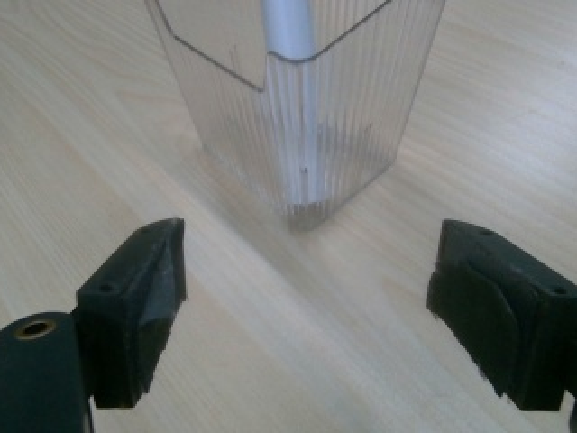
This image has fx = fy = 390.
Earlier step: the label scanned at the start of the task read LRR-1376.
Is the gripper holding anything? No, the gripper is open and isn't holding anything.
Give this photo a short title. Clear ribbed container between gripper jaws
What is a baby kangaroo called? A joey
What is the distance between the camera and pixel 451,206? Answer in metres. 0.220 meters, roughly.
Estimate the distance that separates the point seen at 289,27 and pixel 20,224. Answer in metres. Roughly 0.192 meters.
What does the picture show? A clear ribbed plastic container with a pale cylindrical object inside stands on a light wood-grain surface, with two black gripper fingers in the foreground.
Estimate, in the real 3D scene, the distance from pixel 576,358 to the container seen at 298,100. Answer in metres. Around 0.104 meters.
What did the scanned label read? The scanned label read LRR-1376.
